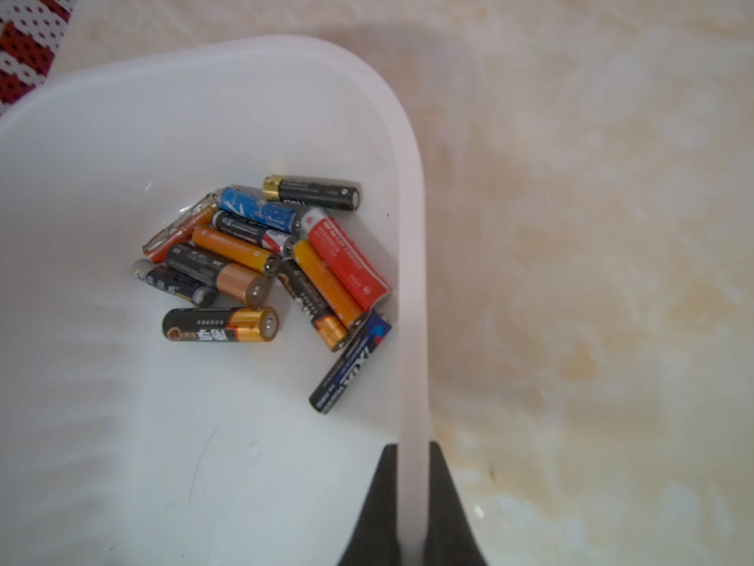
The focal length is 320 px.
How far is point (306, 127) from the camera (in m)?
0.132
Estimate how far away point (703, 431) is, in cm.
11.6
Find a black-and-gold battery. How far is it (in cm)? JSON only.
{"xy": [188, 325], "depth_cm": 14.9}
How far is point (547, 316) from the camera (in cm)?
13.1
